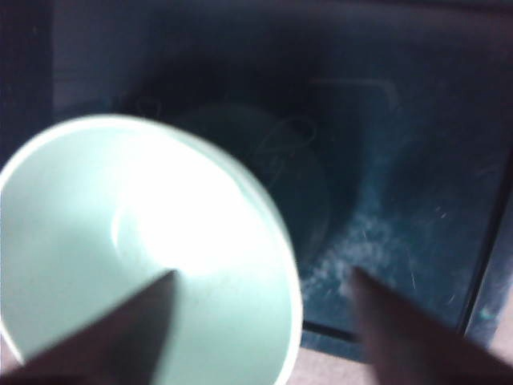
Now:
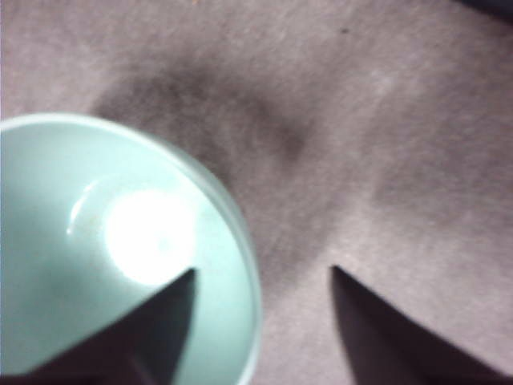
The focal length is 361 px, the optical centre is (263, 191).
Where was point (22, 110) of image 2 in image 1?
out of view
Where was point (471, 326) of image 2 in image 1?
out of view
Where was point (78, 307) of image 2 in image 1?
out of view
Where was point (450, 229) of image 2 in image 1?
out of view
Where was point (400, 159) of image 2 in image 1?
out of view
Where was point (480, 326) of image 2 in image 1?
out of view
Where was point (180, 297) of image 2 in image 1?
on the gripper
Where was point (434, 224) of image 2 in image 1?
out of view
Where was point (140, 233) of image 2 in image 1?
out of view
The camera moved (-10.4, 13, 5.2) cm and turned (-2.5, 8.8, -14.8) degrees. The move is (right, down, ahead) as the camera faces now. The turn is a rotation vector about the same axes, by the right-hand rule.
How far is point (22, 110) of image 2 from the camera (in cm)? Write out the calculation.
Match in image 1: out of view, so can't triangulate
Depth ≈ 16.5 cm
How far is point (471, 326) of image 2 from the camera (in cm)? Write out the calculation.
Match in image 1: out of view, so can't triangulate
Depth ≈ 16.0 cm
